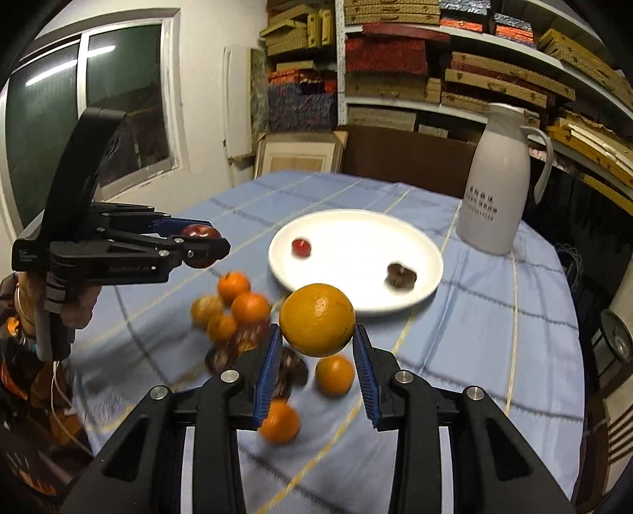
Operator: Work out how far the surface at (x=258, y=275) is from the camera's viewpoint. (in m) Just the number.
Robot: 0.358
Operator: What is the depth value of the orange at (x=317, y=319) (m)? Just the number.
Robot: 0.105
Operator: Who's closer to the camera, the surface at (x=319, y=350) or the surface at (x=119, y=192)?
Robot: surface at (x=319, y=350)
Operator: What is the depth value of the surface at (x=124, y=345) (m)? Just the number.
Robot: 0.237
Operator: Under 0.6 m from the camera, the surface at (x=426, y=325)?
Robot: Yep.
